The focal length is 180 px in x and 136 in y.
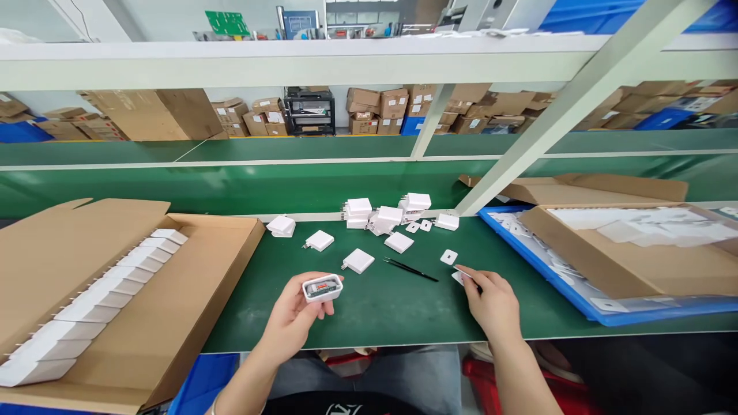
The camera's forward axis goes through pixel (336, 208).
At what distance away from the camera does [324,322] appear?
34.0 centimetres

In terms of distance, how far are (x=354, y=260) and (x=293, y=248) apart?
163 mm

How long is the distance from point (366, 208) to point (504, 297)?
1.064 ft

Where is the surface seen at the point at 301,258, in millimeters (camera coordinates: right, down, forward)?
(-86, 160, 445)

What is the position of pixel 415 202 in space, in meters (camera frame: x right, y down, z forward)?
(0.195, -0.019, 0.456)

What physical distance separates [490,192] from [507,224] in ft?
0.52

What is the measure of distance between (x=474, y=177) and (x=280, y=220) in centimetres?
66.7

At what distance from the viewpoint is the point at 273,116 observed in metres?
2.77

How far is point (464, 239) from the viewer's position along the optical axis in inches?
19.48

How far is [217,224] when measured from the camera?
0.48 m

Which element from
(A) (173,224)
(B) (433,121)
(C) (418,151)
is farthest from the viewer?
(C) (418,151)

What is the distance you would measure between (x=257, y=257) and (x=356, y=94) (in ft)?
9.77

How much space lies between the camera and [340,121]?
3126 millimetres

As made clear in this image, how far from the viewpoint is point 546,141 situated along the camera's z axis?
1.099 feet

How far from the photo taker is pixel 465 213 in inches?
21.56

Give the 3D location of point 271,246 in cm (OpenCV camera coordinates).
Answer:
(-16.8, 13.0, 47.0)

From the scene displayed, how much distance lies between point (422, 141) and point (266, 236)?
0.77 meters

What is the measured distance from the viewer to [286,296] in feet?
0.80

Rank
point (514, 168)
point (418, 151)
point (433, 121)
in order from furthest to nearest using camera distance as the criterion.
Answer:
1. point (418, 151)
2. point (433, 121)
3. point (514, 168)

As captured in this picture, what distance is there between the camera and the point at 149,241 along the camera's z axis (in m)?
0.43

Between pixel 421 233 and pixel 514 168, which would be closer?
pixel 514 168

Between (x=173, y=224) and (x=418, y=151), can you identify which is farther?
(x=418, y=151)

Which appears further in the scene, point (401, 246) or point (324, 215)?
point (324, 215)
